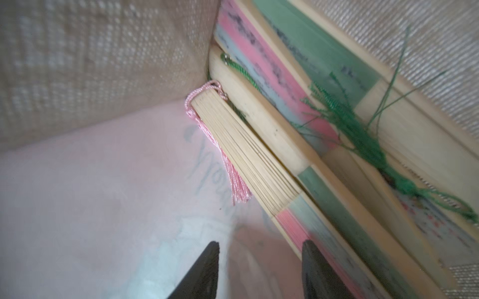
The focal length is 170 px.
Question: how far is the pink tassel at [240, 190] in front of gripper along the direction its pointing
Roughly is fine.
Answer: 4 centimeters

